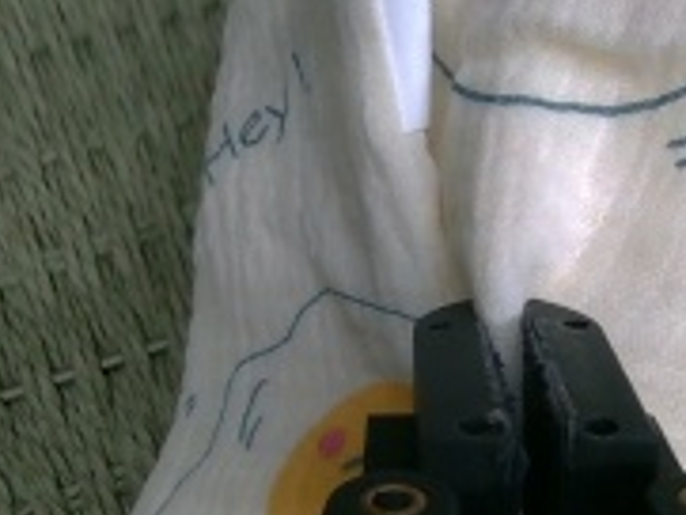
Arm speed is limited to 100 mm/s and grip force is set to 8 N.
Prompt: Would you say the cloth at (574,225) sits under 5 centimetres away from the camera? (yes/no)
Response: no

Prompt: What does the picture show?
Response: A black gripper is over a cream cloth with blue line drawings and part of a yellow-orange round shape, beside a green woven surface.

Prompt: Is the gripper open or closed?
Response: The gripper is nearly closed, with only a narrow gap between its jaws.

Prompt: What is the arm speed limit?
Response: 100 mm/s

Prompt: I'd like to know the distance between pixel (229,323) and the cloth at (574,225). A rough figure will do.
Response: 7 centimetres

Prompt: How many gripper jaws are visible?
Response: Two jaws

